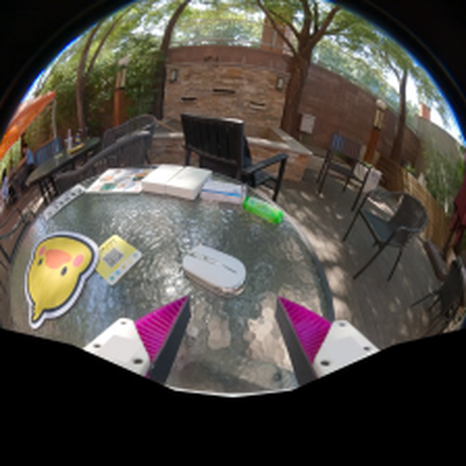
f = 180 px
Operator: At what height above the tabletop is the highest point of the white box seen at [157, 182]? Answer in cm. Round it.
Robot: roughly 3 cm
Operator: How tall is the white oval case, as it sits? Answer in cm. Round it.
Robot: roughly 2 cm
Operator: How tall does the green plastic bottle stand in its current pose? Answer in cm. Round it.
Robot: roughly 2 cm
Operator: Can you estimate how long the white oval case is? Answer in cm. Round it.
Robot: roughly 9 cm
